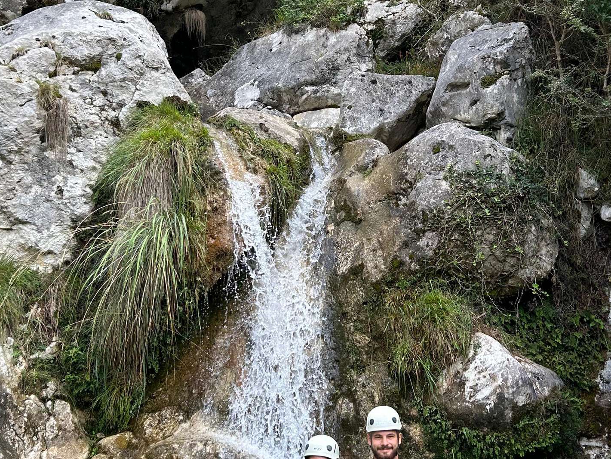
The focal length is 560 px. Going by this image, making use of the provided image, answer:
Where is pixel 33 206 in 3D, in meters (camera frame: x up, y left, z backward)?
(0.23, 2.67, -5.70)

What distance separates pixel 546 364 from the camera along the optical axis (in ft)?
16.5

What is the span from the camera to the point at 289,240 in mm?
5801

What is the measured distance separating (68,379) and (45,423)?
39cm

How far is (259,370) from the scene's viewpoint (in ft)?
16.6

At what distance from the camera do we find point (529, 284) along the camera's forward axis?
17.2 feet

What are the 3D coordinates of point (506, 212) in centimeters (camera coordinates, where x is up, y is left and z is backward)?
(16, -191, -527)

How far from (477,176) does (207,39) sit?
7684 mm

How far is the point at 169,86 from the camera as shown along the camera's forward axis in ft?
21.7

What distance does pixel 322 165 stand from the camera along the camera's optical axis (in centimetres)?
683

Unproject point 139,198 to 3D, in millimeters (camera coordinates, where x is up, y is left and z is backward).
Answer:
(287, 1543, -5362)

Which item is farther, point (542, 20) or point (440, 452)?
point (542, 20)

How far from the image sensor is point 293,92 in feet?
28.4

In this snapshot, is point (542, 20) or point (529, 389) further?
point (542, 20)

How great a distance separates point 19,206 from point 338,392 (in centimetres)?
357

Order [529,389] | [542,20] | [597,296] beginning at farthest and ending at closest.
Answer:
[542,20], [597,296], [529,389]

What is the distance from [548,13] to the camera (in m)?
6.56

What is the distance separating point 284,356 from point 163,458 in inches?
50.6

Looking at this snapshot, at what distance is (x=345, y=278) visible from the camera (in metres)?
5.41

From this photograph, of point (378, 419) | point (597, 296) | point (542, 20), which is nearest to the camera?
point (378, 419)

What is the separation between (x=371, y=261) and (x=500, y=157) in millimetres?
1674

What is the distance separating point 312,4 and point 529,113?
15.1ft
